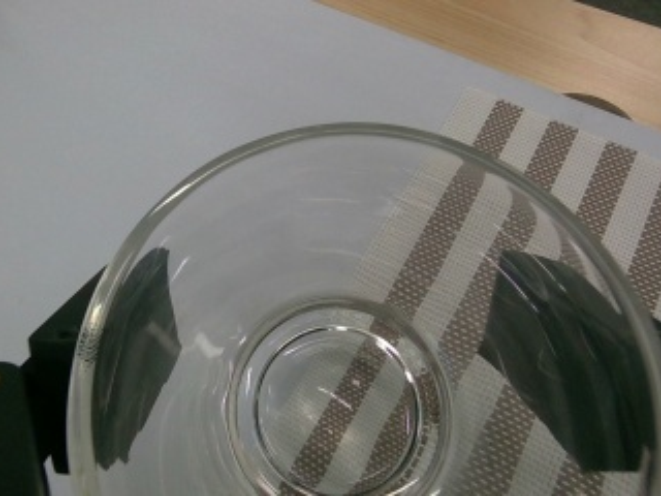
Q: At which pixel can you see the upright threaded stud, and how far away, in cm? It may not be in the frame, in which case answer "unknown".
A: unknown
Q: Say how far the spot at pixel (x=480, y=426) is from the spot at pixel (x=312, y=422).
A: about 4.5 cm
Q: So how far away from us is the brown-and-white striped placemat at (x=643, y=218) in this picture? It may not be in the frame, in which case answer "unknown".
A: about 17.3 cm
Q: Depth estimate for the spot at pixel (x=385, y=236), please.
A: about 16.2 cm
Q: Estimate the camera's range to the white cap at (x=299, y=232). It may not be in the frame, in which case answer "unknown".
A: unknown
